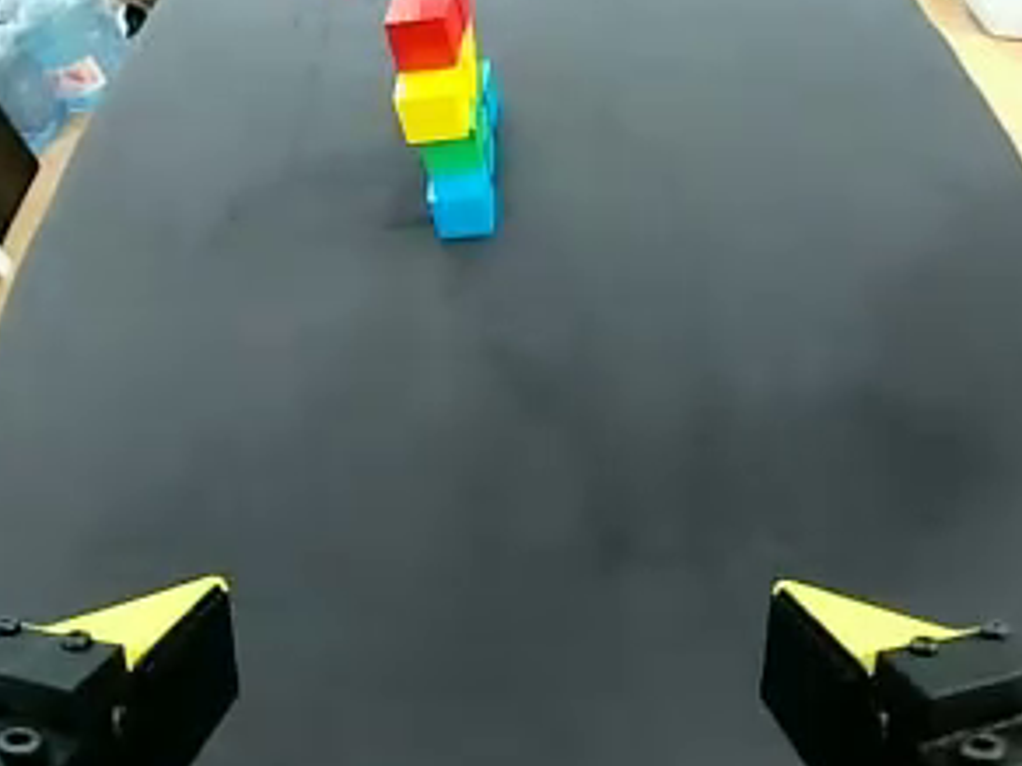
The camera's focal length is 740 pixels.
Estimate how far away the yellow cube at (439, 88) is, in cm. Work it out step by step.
Actual span: about 4.3 cm
Edge pixels: (392, 94), (479, 83)
Span in the image = sqrt((479 - 392)^2 + (94 - 83)^2) = 88 px
Depth = focal length * actual span / span in the image = 740 * 4.3 / 88 = 36.2 cm
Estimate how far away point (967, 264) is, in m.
0.335
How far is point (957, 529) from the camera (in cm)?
26.3
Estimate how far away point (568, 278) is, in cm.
37.4
